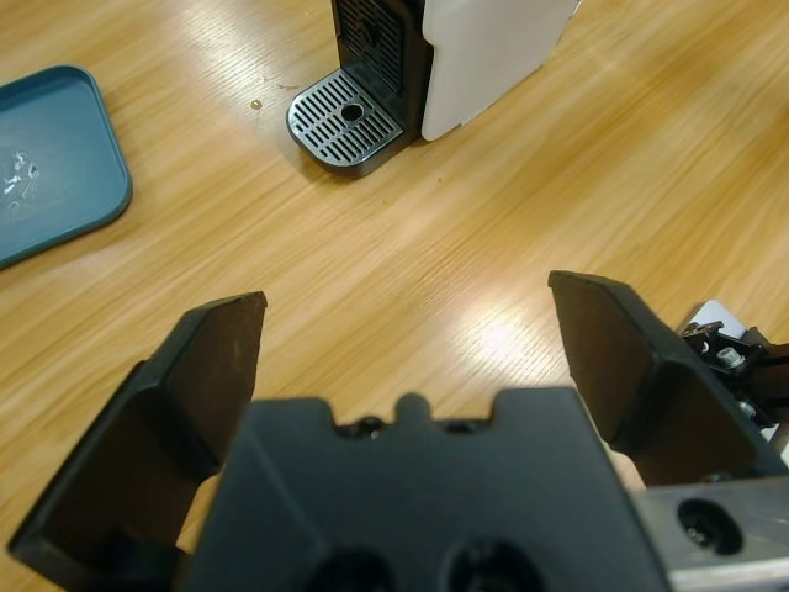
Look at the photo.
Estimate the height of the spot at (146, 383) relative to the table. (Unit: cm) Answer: 21.1 cm
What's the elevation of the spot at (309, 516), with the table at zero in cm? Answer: 23.8 cm
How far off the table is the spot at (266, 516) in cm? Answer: 23.7 cm
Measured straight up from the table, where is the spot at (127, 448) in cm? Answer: 21.1 cm
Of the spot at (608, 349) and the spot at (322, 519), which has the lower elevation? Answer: The spot at (608, 349)
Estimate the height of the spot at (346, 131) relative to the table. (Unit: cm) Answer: 2.5 cm
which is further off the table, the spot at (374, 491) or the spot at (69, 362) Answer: The spot at (374, 491)
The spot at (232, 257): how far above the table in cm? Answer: 0.0 cm
